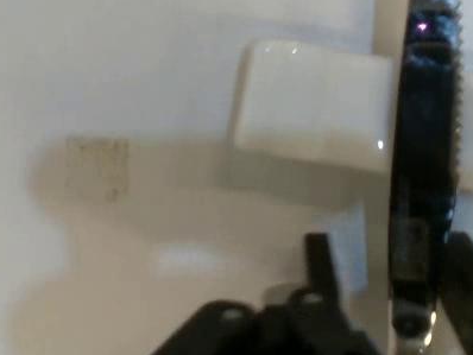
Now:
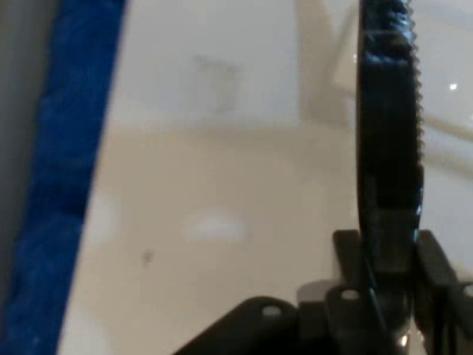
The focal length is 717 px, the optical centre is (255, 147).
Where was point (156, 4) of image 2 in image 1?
[9, 83]
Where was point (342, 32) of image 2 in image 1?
[238, 82]
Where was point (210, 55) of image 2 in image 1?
[87, 133]
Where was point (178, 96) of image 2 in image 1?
[57, 189]
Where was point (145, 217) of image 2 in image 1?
[43, 340]
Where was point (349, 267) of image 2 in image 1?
on the gripper
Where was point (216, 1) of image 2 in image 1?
[82, 68]
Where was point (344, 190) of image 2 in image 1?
[273, 266]
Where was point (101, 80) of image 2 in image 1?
out of view
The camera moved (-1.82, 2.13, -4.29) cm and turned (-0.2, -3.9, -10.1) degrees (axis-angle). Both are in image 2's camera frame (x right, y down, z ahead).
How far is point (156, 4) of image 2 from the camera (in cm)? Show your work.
In image 1: (9, 83)
Lens distortion: small
Without the rotation = (9, 83) rotated by (0.2, 3.9, 10.1) degrees = (77, 45)
Shift in x = 77 - 156 = -79 px
Pixels from centre = 77 - 255 = -178 px
Depth = (focal length * move right - pixels from centre * move ahead) / shift = (717 * (-1.82) - (-178) * (-4.29)) / (-79) = (-1304.94 - 763.62) / (-79) = -2068.56 / (-79) = 26.2 cm
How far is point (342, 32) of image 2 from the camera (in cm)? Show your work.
In image 1: (238, 82)
Lens distortion: small
Without the rotation = (238, 82) rotated by (0.2, 3.9, 10.1) degrees = (298, 82)
Shift in y = 82 - 32 = 50 px
Pixels from centre = 82 - 147 = -65 px
Depth = (focal length * move down - pixels from centre * move ahead) / shift = (717 * 2.13 - (-65) * (-4.29)) / 50 = (1527.21 - 278.85) / 50 = 1248.36 / 50 = 25.0 cm
